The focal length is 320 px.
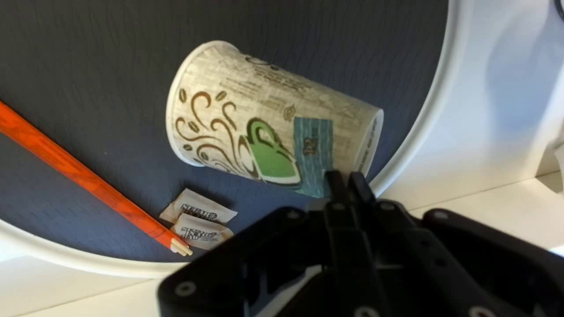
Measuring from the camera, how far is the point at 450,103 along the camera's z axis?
13.12 inches

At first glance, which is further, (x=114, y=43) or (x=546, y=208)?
(x=546, y=208)

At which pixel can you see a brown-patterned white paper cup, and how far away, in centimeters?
(268, 110), 16.6 centimeters

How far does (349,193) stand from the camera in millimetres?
147

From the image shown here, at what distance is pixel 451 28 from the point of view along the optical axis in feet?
0.854

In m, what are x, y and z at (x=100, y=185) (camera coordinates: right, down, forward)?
(-0.156, 0.022, 0.275)

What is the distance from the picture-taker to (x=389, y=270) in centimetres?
9.5

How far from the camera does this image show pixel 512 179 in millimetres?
438

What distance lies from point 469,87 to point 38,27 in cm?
36.4

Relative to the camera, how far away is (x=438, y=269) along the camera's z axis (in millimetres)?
86

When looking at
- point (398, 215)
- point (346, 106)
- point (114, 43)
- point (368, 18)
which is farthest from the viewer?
point (368, 18)

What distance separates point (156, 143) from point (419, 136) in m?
0.245

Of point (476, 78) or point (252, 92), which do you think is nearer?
point (252, 92)

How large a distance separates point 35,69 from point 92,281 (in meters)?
0.256

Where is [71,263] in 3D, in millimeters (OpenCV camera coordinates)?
(-203, 99, 308)

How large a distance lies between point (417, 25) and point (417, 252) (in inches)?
8.72

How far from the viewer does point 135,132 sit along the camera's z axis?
0.859 feet

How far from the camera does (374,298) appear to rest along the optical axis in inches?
2.88
